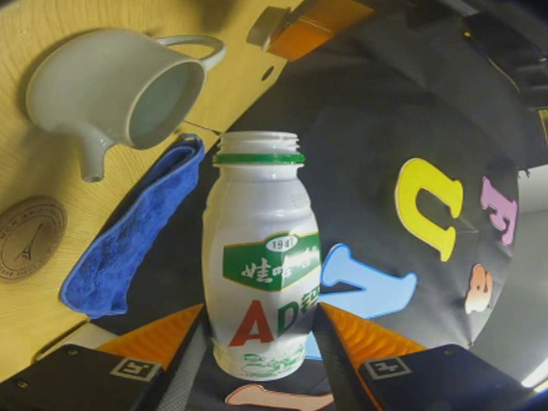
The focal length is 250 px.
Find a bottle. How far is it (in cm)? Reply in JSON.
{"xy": [260, 223], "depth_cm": 10.1}
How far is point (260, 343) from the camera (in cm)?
11.6
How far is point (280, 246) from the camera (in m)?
0.102
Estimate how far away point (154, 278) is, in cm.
46.7
